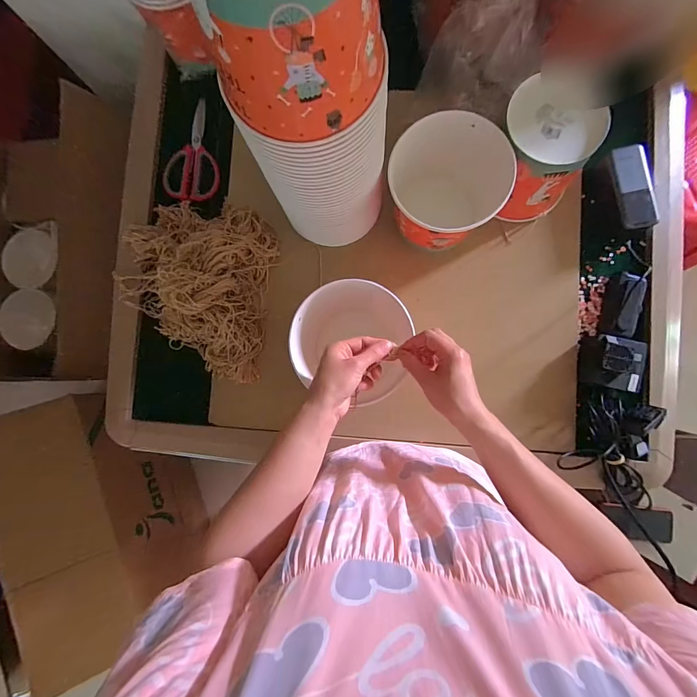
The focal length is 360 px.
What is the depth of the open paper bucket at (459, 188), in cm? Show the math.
Edge pixels: (450, 110), (450, 247)
Actual size ≈ 20.7 cm
Size in the image = 247 − 110 = 137 px
Depth = focal length × actual size ÷ size in the image = 360 × 20.7 ÷ 137 = 54.4 cm
